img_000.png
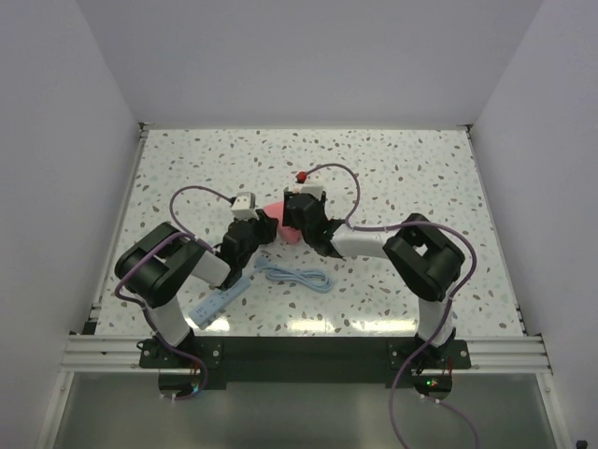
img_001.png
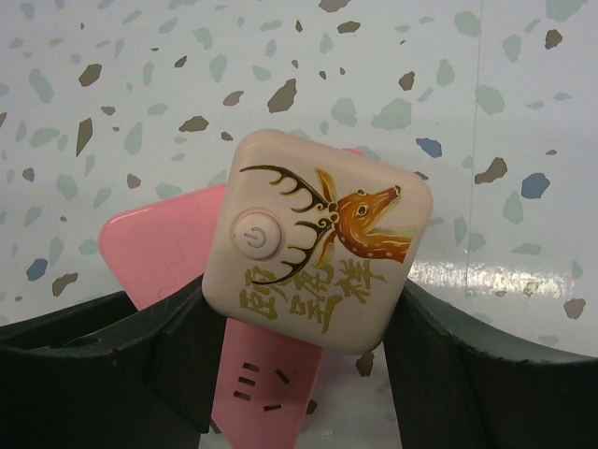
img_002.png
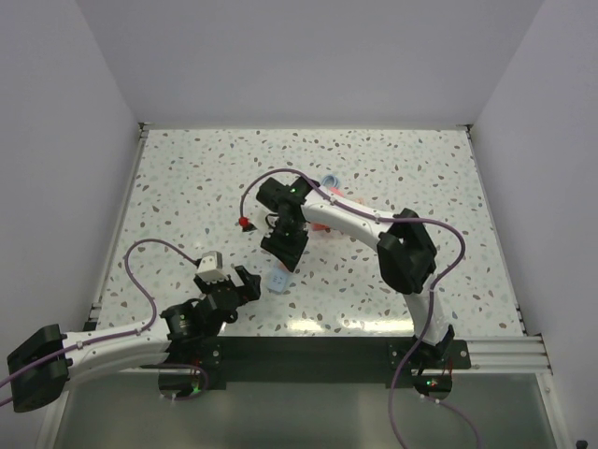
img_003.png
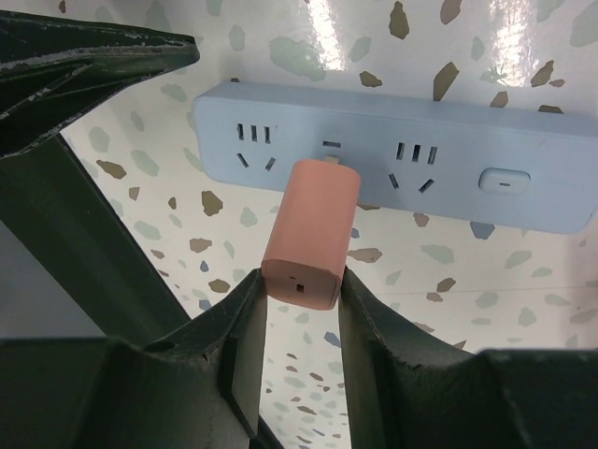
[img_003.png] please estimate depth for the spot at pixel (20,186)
~26.1cm
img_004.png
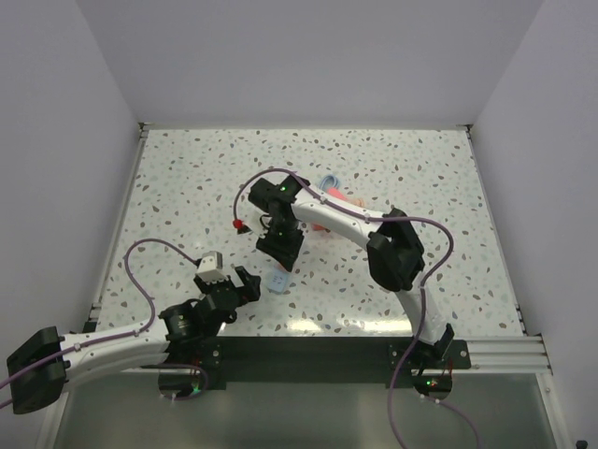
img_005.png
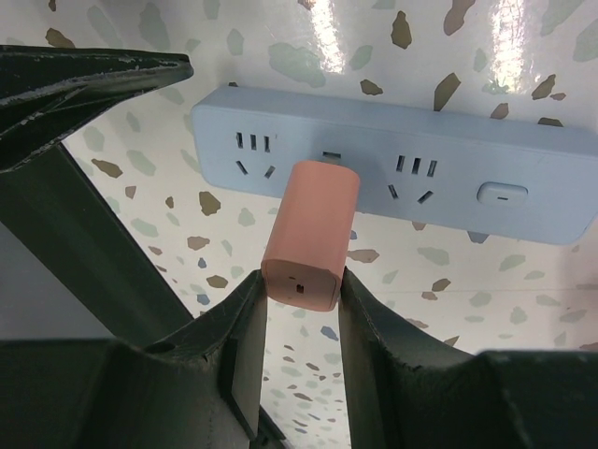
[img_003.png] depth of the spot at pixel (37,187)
~25.8cm
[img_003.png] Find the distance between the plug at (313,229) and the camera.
~12.2cm
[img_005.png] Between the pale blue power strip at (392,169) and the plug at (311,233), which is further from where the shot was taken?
the pale blue power strip
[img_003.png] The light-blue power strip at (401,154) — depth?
~15.2cm
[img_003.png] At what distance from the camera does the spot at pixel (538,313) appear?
~21.8cm
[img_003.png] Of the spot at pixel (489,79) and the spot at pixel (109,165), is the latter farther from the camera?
yes
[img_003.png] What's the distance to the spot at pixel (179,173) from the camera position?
~22.3cm
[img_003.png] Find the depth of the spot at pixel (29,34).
~9.0cm
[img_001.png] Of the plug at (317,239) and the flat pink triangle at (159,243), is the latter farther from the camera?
yes
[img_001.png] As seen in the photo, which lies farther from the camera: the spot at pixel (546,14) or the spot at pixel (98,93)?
the spot at pixel (98,93)
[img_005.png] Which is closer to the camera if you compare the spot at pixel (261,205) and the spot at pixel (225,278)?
the spot at pixel (261,205)
